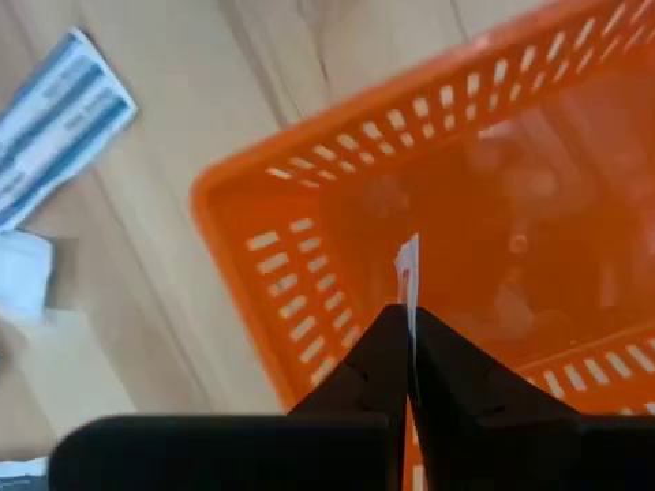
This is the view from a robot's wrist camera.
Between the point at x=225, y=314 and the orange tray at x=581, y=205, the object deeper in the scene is the point at x=225, y=314.
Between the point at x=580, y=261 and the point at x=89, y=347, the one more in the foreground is the point at x=580, y=261.
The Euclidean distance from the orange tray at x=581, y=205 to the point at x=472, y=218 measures 0.038 m.
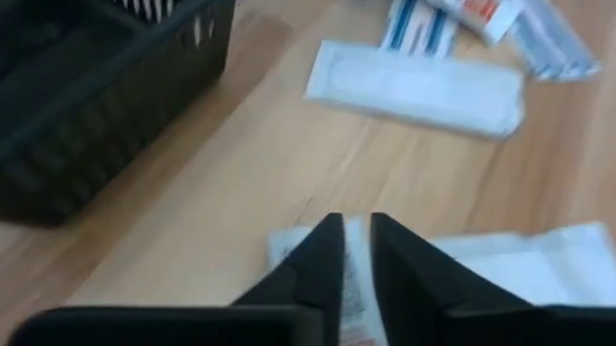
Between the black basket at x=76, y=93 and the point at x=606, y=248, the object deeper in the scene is the point at x=606, y=248.
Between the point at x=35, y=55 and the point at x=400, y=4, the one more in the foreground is the point at x=35, y=55.
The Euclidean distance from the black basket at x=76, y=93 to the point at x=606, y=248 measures 0.176 m.
